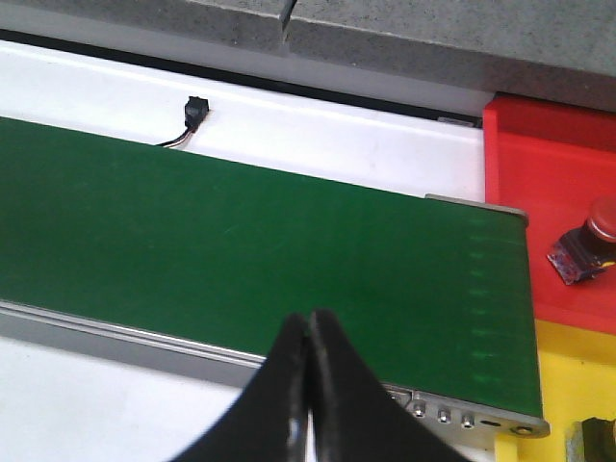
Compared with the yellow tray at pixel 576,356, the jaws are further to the left in the image.
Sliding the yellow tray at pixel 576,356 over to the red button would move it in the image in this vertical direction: up.
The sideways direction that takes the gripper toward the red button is right.
